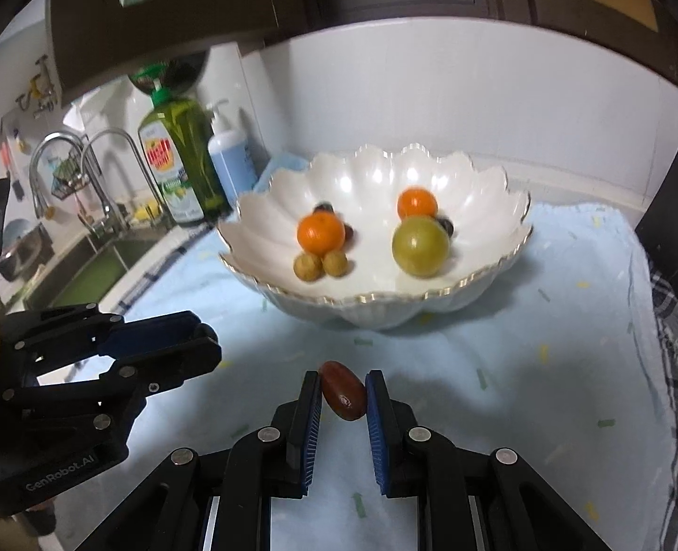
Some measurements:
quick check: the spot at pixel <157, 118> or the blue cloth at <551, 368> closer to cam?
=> the blue cloth at <551, 368>
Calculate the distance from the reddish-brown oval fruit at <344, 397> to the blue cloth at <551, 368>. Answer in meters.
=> 0.155 meters
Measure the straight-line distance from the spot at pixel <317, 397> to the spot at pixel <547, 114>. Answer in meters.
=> 0.387 meters
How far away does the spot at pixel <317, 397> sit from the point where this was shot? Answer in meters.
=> 0.103 meters
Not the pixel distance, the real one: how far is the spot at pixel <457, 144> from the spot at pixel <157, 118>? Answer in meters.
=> 0.429 meters
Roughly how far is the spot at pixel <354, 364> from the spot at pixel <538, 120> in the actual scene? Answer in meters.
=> 0.353 meters
